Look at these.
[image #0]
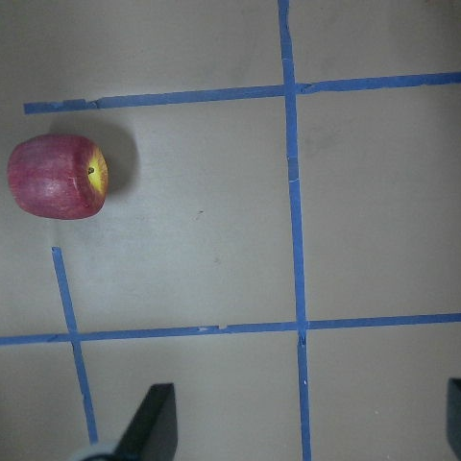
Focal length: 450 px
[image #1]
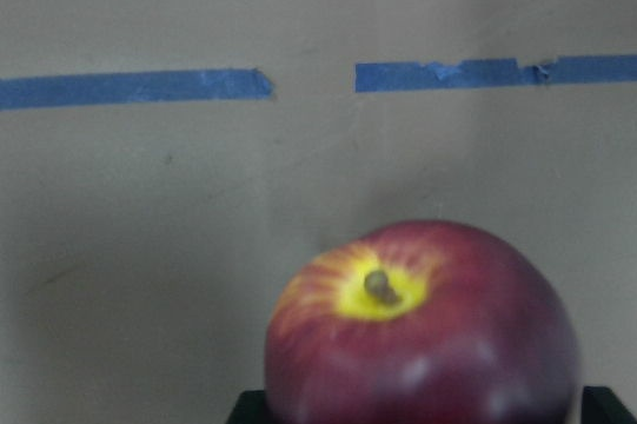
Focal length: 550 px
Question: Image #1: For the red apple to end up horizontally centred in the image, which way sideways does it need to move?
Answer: left

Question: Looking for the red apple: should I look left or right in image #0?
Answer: left

